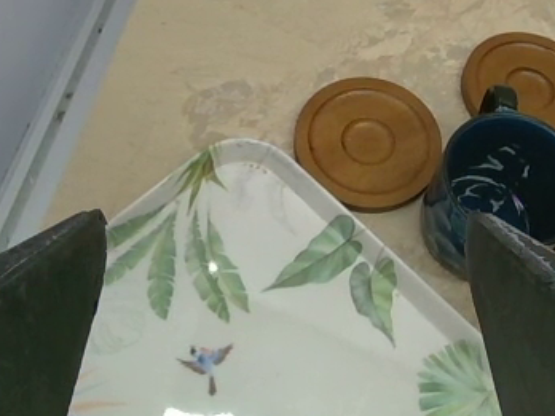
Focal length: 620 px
the navy cup at pixel (511, 166) distance (gripper tips) (inches) = 11.7
TCP approach distance the leaf-patterned white tray at pixel (263, 337) (inches) = 3.1
the leaf-patterned white tray at pixel (263, 337) lateral side relative to the gripper = left
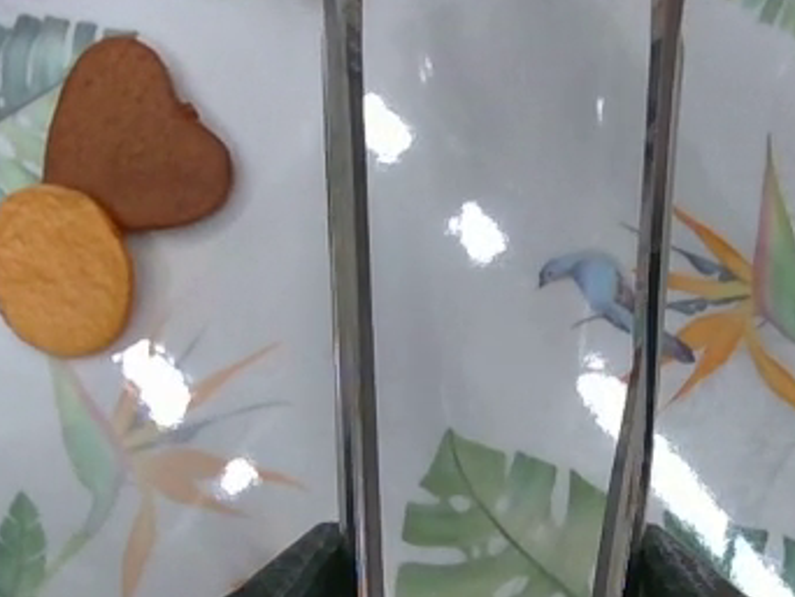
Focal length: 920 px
the orange biscuit at pixel (59, 275) distance (gripper tips) (inches) = 5.8
TCP approach distance the leaf-patterned tray at pixel (12, 512) (inches) = 2.2
the leaf-patterned tray at pixel (12, 512) lateral side relative to the gripper = left
